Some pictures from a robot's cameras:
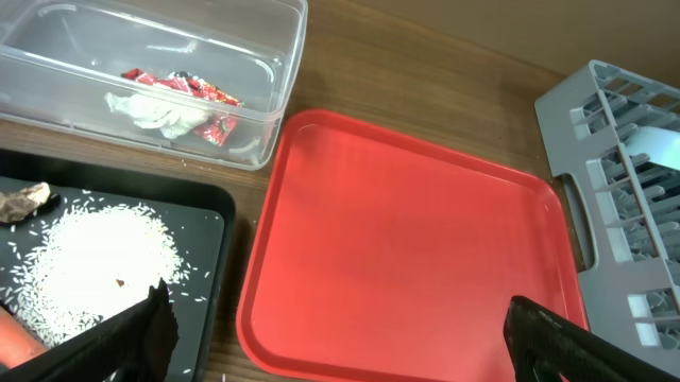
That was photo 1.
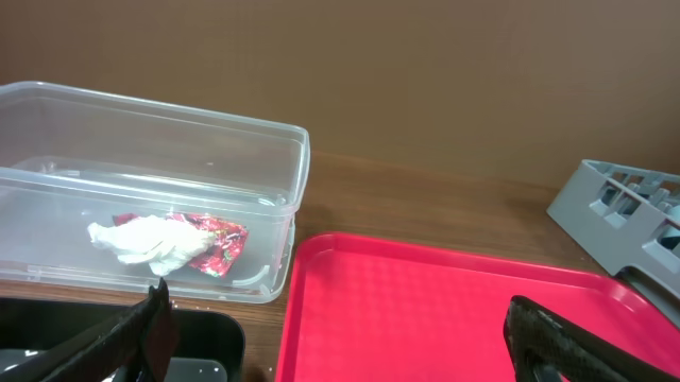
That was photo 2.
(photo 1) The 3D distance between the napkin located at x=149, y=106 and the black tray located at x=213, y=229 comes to 5 in.
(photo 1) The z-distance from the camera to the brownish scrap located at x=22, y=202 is 12 in.
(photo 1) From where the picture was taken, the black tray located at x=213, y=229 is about 14 in away.
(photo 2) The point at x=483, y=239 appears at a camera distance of 19 in.
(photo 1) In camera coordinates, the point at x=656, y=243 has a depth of 15 in.
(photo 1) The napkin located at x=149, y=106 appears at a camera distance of 13 in.
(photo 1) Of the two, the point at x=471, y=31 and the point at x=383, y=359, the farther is the point at x=471, y=31.
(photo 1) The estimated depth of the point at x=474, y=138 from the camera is 20 in.
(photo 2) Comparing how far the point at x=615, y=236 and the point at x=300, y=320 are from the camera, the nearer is the point at x=300, y=320.
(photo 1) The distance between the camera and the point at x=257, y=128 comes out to 14 in.
